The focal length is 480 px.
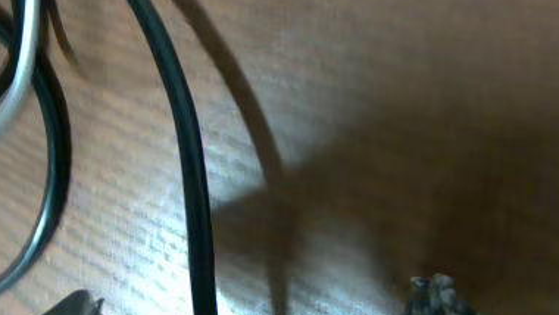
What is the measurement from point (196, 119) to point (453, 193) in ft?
0.192

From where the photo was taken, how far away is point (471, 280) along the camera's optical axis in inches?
3.93

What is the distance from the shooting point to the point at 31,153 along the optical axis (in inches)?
5.01

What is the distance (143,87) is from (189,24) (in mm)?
19

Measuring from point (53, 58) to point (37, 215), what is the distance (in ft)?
0.144

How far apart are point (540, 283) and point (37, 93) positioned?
12.6cm

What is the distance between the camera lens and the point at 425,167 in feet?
0.329

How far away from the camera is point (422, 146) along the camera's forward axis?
0.329 feet

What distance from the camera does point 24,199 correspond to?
12.9 centimetres

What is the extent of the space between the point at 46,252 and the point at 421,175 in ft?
0.332

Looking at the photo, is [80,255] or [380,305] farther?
[80,255]

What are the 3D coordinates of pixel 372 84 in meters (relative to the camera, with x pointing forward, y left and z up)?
(0.102, -0.019, 0.015)

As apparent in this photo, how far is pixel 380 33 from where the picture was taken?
10.1cm

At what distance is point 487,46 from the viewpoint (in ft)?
0.313

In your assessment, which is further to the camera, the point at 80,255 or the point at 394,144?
the point at 80,255

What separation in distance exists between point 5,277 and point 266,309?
79mm

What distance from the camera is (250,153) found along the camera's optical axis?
110mm

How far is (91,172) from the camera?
0.402 feet

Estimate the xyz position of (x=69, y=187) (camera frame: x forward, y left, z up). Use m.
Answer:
(0.125, 0.057, -0.008)

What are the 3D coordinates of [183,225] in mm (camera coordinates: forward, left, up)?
(116, 24, -17)
